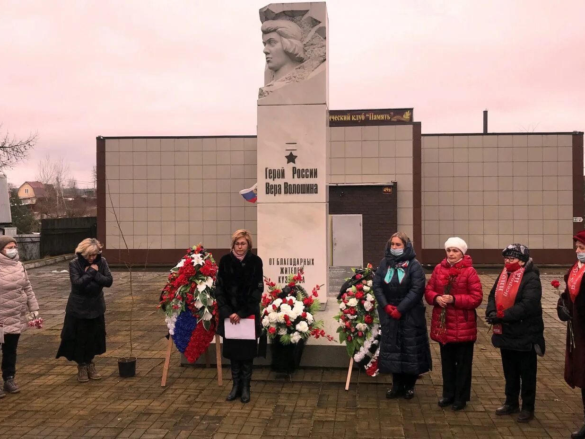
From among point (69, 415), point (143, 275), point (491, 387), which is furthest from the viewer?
point (143, 275)

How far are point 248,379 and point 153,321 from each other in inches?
201

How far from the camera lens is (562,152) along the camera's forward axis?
63.1 feet

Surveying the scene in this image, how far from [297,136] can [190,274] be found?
250 cm

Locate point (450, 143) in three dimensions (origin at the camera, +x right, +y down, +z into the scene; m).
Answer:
(5.28, -2.56, 19.36)

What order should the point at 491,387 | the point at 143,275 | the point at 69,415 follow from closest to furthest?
1. the point at 69,415
2. the point at 491,387
3. the point at 143,275

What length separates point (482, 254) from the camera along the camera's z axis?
19182 millimetres

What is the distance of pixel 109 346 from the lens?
825 centimetres

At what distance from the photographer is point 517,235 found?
1928 centimetres

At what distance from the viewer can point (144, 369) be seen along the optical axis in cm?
694

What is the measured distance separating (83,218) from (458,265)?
24.5m

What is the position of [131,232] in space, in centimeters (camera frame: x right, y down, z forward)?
(-564, 47, 1993)

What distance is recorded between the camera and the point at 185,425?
16.3 ft

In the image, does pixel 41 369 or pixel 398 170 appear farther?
pixel 398 170

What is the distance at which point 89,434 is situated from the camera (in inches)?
188

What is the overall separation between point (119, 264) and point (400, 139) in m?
10.6

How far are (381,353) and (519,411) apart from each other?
1.32 metres

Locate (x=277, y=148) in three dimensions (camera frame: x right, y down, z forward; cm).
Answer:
(-20, -95, 767)

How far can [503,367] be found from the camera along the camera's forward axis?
17.1ft

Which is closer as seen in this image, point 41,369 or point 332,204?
point 41,369

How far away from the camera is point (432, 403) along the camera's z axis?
220 inches

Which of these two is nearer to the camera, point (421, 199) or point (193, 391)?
point (193, 391)

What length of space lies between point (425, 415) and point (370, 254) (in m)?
12.8
